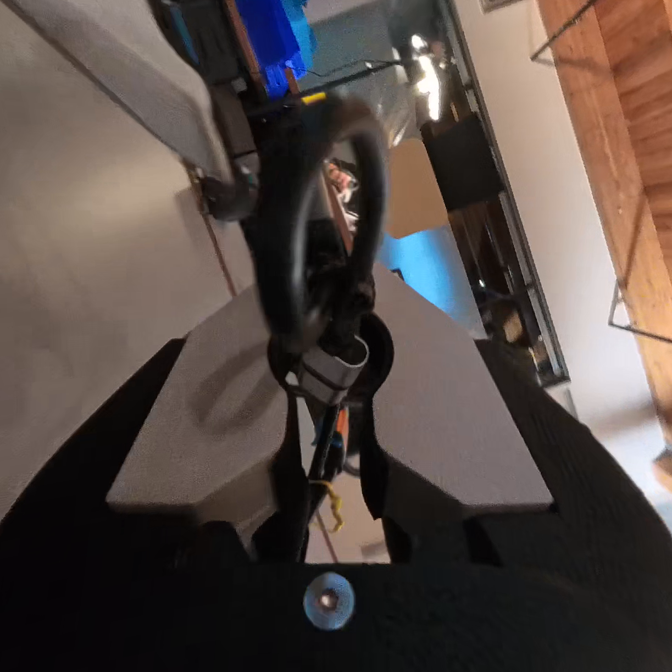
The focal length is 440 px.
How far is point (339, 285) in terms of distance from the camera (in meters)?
0.090

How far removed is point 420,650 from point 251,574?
0.066 ft

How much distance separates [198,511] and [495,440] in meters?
0.048

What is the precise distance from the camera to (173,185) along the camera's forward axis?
37.2 centimetres

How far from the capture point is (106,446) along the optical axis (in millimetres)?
75

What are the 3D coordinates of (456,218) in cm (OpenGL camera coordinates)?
(107.7, 109.5, -388.7)

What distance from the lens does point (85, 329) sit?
0.193m

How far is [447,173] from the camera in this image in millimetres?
1575

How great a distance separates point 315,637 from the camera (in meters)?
0.051

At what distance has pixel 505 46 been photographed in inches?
136.49

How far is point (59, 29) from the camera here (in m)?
0.070

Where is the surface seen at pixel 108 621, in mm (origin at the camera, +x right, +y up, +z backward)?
(-25, -31, -52)

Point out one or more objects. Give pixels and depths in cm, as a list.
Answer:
- grey plug housing [328, 375]: 10.0 cm
